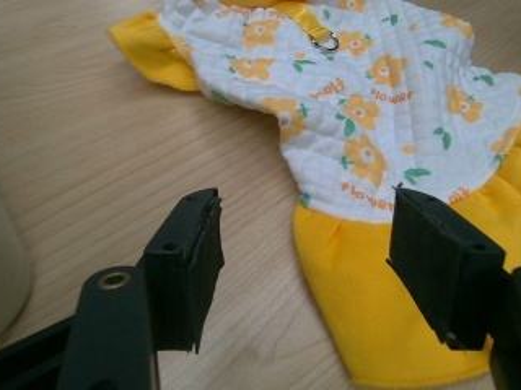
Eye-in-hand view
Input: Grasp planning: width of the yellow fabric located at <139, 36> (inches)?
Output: 1
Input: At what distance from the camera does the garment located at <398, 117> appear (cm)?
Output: 21
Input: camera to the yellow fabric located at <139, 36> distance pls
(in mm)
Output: 221
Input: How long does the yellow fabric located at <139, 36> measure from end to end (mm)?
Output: 54
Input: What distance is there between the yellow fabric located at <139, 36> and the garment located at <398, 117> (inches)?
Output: 7
